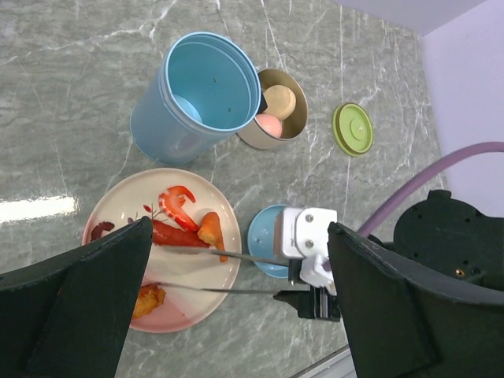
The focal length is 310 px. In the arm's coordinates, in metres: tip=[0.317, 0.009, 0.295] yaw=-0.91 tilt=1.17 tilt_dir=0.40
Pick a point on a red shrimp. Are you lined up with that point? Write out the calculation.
Red shrimp: at (176, 201)
Going straight down, the gripper lands at: (127, 245)
Offset right in the picture ≈ 0.053 m
Offset up in the picture ≈ 0.057 m
Picture right, in the arm's axes = (cos(yaw), sin(yaw)) = (cos(-0.91), sin(-0.91)) = (0.614, -0.790)
Picture up, in the arm's axes = (-sin(yaw), cos(yaw)) = (0.790, 0.614)
Move = offset right × picture right + offset up × picture up = 0.053 × (0.614, -0.790) + 0.057 × (0.790, 0.614) = (0.078, -0.007) m
New position = tip + move = (0.317, 0.009) + (0.078, -0.007) = (0.395, 0.002) m
Length of the move = √(0.078² + (-0.007)²) = 0.078 m
Lined up (within 0.02 m)? 0.078 ≥ 0.02, so no
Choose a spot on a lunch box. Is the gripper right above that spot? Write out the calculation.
Lunch box: at (201, 90)
Going straight down, the gripper lands at: (127, 245)
Offset right in the picture ≈ 0.063 m
Offset up in the picture ≈ 0.203 m
Picture right, in the arm's axes = (cos(yaw), sin(yaw)) = (cos(-0.91), sin(-0.91)) = (0.614, -0.790)
Picture up, in the arm's axes = (-sin(yaw), cos(yaw)) = (0.790, 0.614)
Move = offset right × picture right + offset up × picture up = 0.063 × (0.614, -0.790) + 0.203 × (0.790, 0.614) = (0.199, 0.075) m
New position = tip + move = (0.317, 0.009) + (0.199, 0.075) = (0.516, 0.084) m
Length of the move = √(0.199² + 0.075²) = 0.213 m
Lined up (within 0.02 m)? 0.213 ≥ 0.02, so no
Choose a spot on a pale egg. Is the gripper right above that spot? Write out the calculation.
Pale egg: at (279, 101)
Going straight down, the gripper lands at: (127, 245)
Offset right in the picture ≈ 0.199 m
Offset up in the picture ≈ 0.232 m
Picture right, in the arm's axes = (cos(yaw), sin(yaw)) = (cos(-0.91), sin(-0.91)) = (0.614, -0.790)
Picture up, in the arm's axes = (-sin(yaw), cos(yaw)) = (0.790, 0.614)
Move = offset right × picture right + offset up × picture up = 0.199 × (0.614, -0.790) + 0.232 × (0.790, 0.614) = (0.305, -0.015) m
New position = tip + move = (0.317, 0.009) + (0.305, -0.015) = (0.622, -0.006) m
Length of the move = √(0.305² + (-0.015)²) = 0.305 m
Lined up (within 0.02 m)? 0.305 ≥ 0.02, so no
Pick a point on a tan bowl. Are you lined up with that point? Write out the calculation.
Tan bowl: at (302, 118)
Going straight down, the gripper lands at: (127, 245)
Offset right in the picture ≈ 0.239 m
Offset up in the picture ≈ 0.210 m
Picture right, in the arm's axes = (cos(yaw), sin(yaw)) = (cos(-0.91), sin(-0.91)) = (0.614, -0.790)
Picture up, in the arm's axes = (-sin(yaw), cos(yaw)) = (0.790, 0.614)
Move = offset right × picture right + offset up × picture up = 0.239 × (0.614, -0.790) + 0.210 × (0.790, 0.614) = (0.313, -0.060) m
New position = tip + move = (0.317, 0.009) + (0.313, -0.060) = (0.630, -0.051) m
Length of the move = √(0.313² + (-0.060)²) = 0.319 m
Lined up (within 0.02 m)? 0.319 ≥ 0.02, so no
